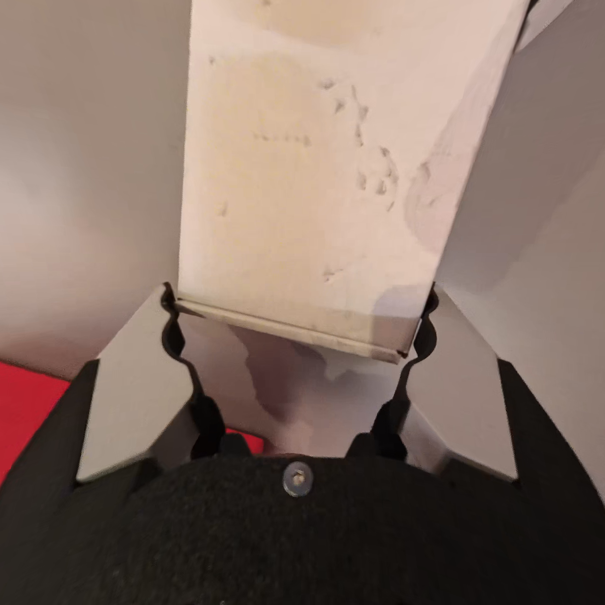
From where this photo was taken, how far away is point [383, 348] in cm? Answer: Around 10.4 centimeters
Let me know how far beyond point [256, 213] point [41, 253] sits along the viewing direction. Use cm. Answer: Around 8.7 centimeters
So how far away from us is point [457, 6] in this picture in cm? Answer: Around 7.7 centimeters
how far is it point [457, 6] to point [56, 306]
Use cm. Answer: Around 28.2 centimeters
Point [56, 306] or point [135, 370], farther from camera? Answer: Point [56, 306]
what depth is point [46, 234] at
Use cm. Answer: Around 18.3 centimeters
